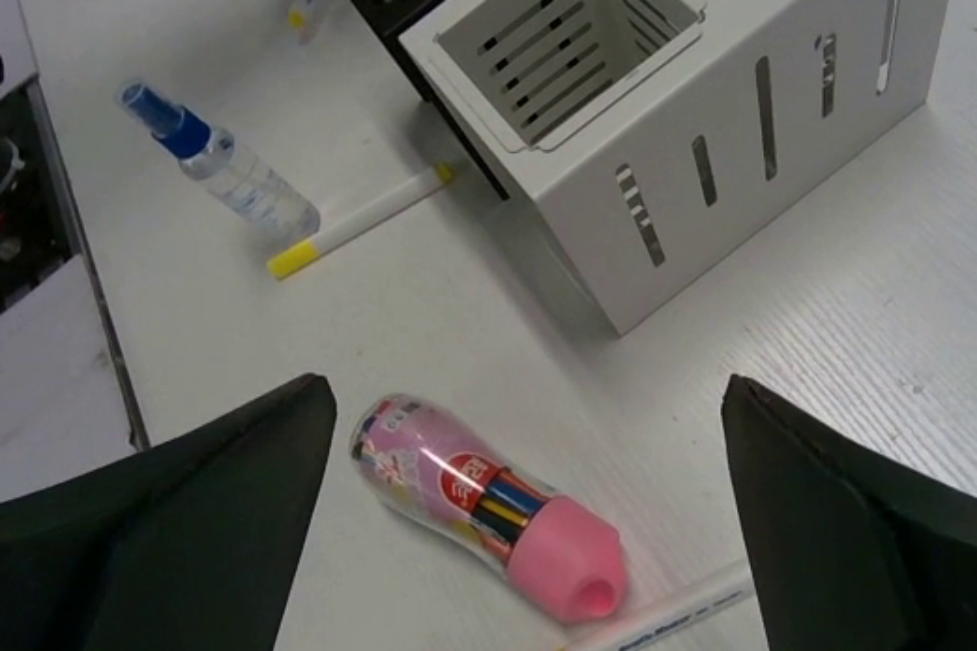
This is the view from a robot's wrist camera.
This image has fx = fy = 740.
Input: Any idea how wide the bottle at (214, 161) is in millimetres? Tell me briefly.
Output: It's about 29 millimeters across.
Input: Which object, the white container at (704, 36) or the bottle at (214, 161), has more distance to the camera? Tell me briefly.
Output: It's the bottle.
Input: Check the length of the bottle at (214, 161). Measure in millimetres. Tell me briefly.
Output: I'd put the bottle at (214, 161) at 125 millimeters.
